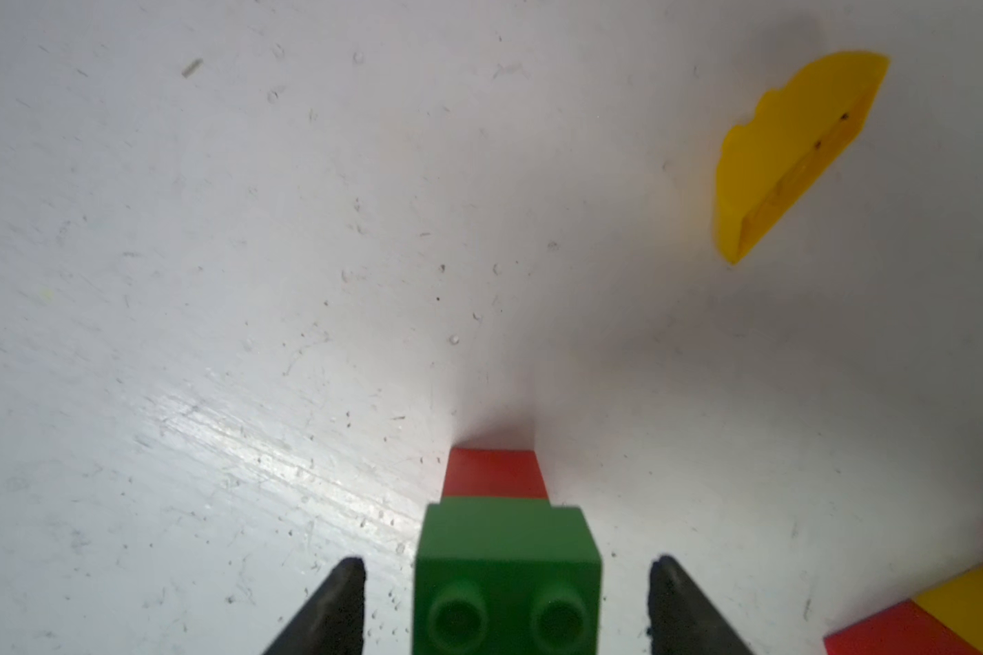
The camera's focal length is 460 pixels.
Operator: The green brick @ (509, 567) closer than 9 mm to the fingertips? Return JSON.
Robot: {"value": false}
